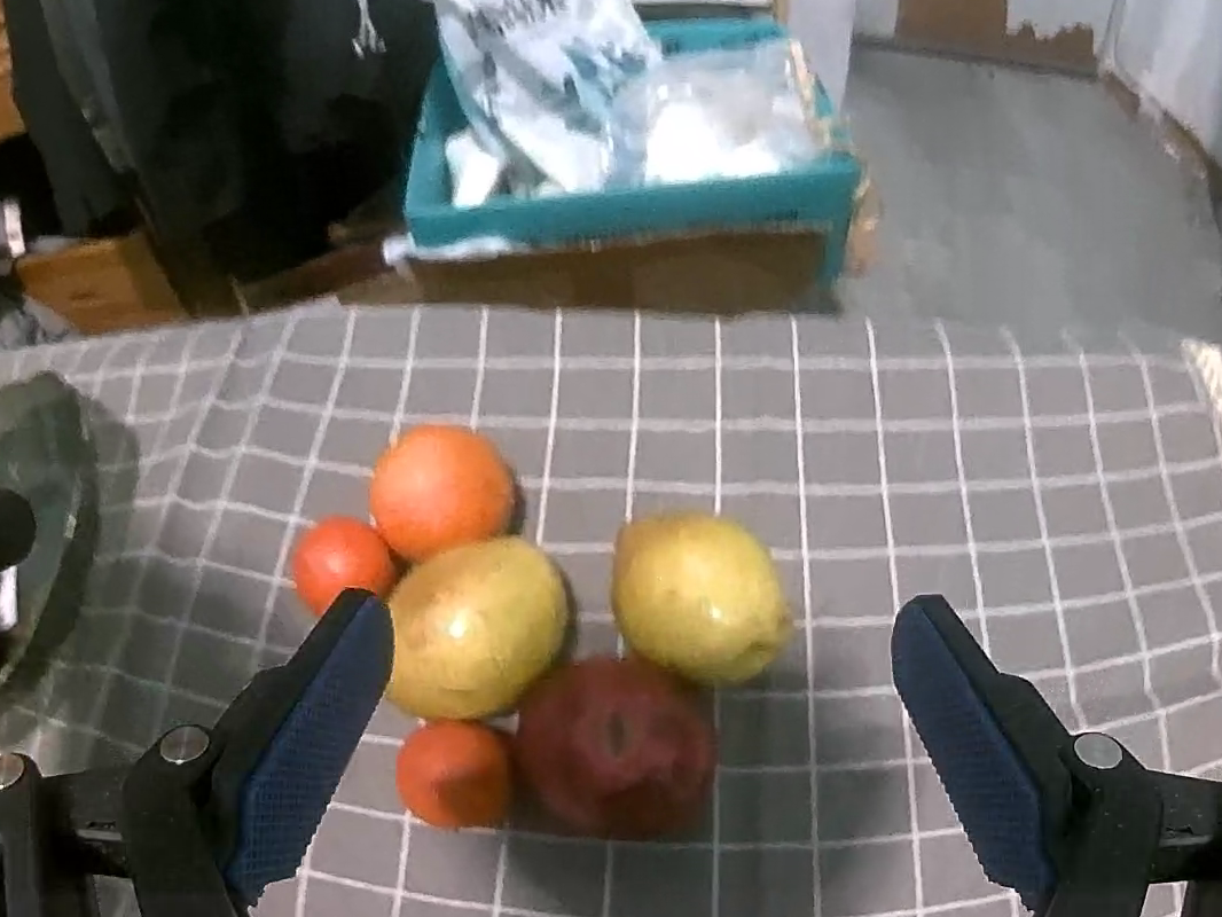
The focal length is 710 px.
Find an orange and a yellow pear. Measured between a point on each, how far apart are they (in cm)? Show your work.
Orange: at (444, 487), depth ≈ 27.4 cm
Yellow pear: at (699, 602), depth ≈ 24.2 cm
Gap in the image plane ≈ 10.6 cm
Depth gap = 27.4 - 24.2 = 3.2 cm
Distance = √(gap in the image plane² + depth gap²) = √(10.6² + 3.2²) = 11.1 cm
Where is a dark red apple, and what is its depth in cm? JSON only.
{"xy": [616, 742], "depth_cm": 21.2}
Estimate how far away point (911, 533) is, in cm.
31.0
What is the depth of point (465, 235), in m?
0.51
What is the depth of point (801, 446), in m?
0.34
